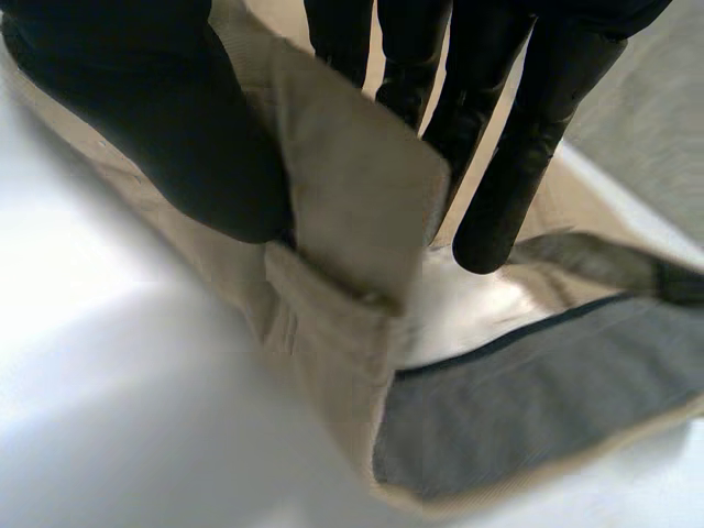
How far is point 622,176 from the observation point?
24.60 inches

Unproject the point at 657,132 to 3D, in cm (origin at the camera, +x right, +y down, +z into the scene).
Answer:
(42.3, -17.5, 58.8)

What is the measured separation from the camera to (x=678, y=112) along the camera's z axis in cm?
56.9

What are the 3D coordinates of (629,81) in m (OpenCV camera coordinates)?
(0.392, -0.249, 0.597)

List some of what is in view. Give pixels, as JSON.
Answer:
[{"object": "shorts", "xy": [353, 208]}]

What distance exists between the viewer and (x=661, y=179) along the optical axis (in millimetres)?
595

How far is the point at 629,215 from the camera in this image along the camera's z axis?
0.559 meters

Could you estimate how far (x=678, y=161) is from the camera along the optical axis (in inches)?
22.75

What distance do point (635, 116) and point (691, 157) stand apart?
0.091 metres

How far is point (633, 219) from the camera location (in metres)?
0.554

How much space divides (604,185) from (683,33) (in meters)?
0.204

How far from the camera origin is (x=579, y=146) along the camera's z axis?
65.5cm

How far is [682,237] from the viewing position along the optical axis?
57.9cm
